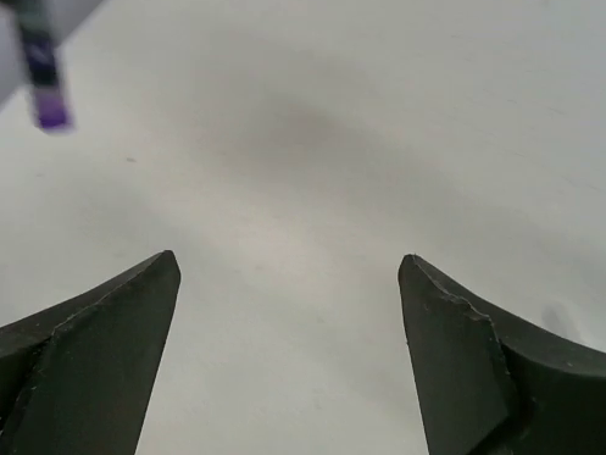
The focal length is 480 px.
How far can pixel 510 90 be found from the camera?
0.374 meters

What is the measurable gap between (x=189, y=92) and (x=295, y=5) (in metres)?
0.147

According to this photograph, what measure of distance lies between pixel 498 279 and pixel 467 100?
15.3 centimetres

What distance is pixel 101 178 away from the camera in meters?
0.495

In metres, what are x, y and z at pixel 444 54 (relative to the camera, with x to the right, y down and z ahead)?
(0.124, -0.152, 0.411)

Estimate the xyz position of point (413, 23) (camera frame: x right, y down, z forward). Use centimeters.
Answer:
(10.4, -19.1, 43.9)

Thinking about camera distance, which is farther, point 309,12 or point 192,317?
point 309,12

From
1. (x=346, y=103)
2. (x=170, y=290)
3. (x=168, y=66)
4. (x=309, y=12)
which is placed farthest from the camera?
(x=168, y=66)

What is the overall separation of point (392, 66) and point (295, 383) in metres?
0.283

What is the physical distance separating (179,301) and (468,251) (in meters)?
0.231

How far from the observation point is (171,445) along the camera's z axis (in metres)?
0.347

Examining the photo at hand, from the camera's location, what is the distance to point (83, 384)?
91 mm

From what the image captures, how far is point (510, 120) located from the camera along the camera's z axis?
363 mm

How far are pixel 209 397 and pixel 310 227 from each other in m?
0.148

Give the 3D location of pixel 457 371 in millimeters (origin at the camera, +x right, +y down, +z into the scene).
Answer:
(31, 29, 97)

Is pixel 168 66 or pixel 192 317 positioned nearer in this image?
pixel 192 317

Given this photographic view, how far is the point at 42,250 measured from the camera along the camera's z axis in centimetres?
48.0

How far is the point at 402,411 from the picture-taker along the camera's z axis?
304mm

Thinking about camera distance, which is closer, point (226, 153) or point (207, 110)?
point (226, 153)

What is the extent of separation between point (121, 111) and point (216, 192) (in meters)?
0.186

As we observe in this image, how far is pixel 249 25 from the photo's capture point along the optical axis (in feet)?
1.701

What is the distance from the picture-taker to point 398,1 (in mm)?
457

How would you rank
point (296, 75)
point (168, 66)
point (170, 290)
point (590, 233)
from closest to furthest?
point (170, 290), point (590, 233), point (296, 75), point (168, 66)
